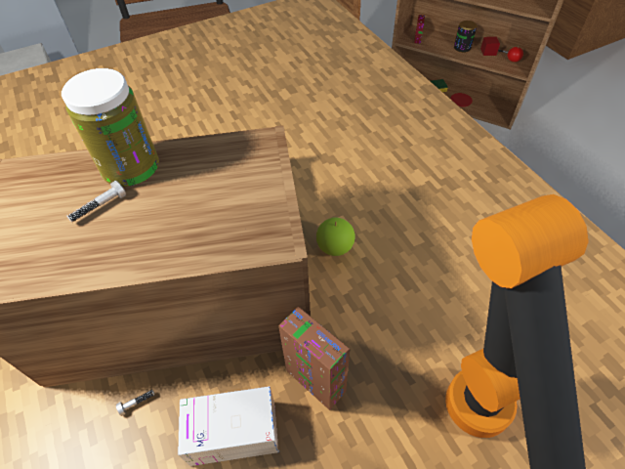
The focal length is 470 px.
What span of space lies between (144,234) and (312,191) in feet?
1.406

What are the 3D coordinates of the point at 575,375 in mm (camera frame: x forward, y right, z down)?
(707, 397, 213)

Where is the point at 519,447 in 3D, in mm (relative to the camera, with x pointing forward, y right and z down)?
(649, 286, 294)

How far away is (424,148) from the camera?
40.10 inches

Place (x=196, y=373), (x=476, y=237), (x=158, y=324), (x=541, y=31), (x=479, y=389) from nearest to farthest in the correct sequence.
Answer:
(x=476, y=237) < (x=479, y=389) < (x=158, y=324) < (x=196, y=373) < (x=541, y=31)

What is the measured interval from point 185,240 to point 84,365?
272mm

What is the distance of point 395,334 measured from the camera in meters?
0.755

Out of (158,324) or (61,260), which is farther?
(158,324)

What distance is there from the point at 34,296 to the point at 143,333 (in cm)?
14.6

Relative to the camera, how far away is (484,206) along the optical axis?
0.914m

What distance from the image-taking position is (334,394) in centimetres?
65.0

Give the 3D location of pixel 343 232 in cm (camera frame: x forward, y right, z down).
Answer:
(80.7, 5.3, -0.4)

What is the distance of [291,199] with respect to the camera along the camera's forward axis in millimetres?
613

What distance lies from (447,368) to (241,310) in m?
0.333

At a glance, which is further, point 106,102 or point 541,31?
point 541,31

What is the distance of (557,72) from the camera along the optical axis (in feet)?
7.765

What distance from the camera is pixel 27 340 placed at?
600 mm

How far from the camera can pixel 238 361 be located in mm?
734

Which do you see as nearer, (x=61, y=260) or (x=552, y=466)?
(x=552, y=466)

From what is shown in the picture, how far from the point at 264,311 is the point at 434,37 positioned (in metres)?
1.881

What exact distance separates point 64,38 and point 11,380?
6.984ft

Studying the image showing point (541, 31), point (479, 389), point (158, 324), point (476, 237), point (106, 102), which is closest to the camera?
point (476, 237)

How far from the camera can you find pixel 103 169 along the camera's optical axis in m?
0.607
